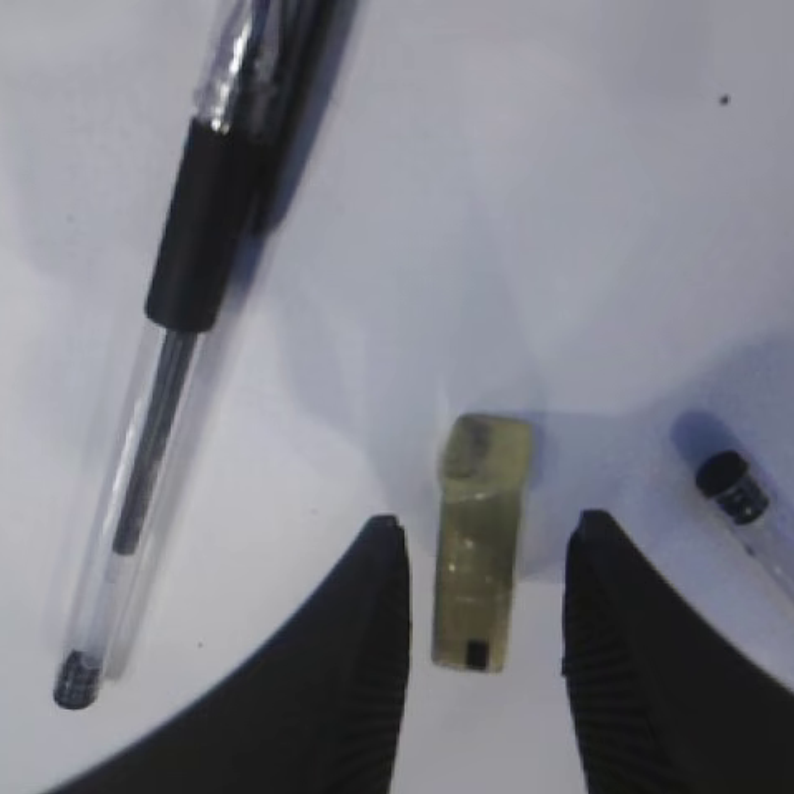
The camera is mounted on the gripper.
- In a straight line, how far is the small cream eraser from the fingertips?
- Roughly 7 mm
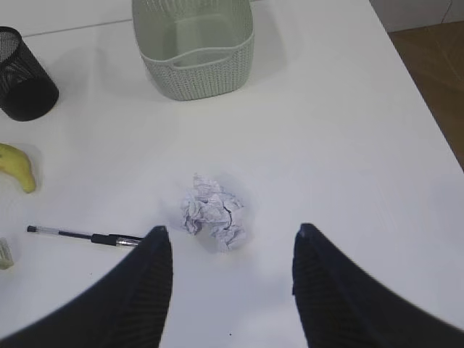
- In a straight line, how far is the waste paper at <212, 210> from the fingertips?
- Roughly 259 mm
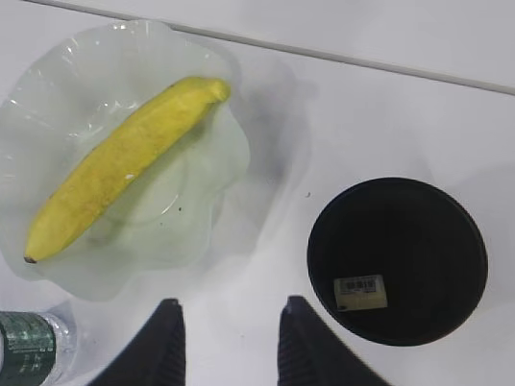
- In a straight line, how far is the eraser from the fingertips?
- Roughly 208 mm
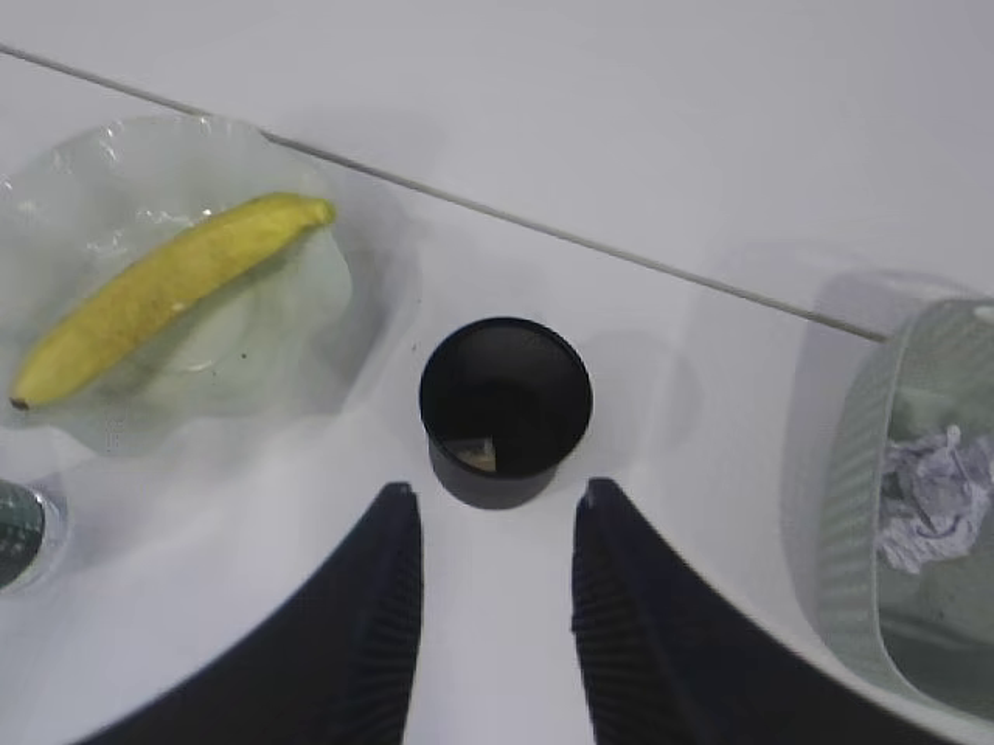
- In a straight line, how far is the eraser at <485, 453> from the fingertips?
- Roughly 317 mm
